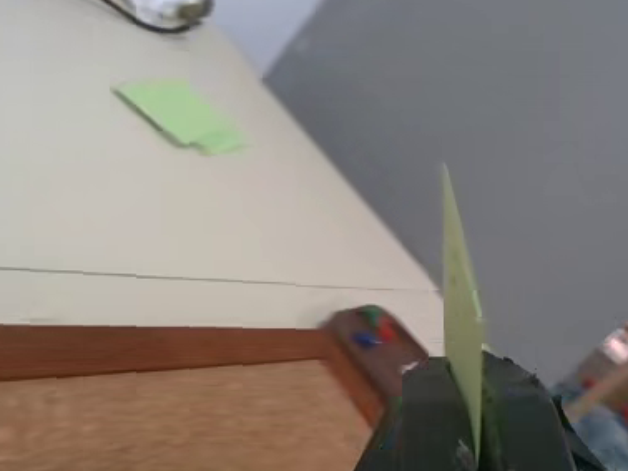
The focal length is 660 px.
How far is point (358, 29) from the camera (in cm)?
84.2
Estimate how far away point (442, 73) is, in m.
0.797
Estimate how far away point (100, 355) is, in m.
0.211
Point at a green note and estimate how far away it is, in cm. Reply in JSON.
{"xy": [166, 101], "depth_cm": 47.0}
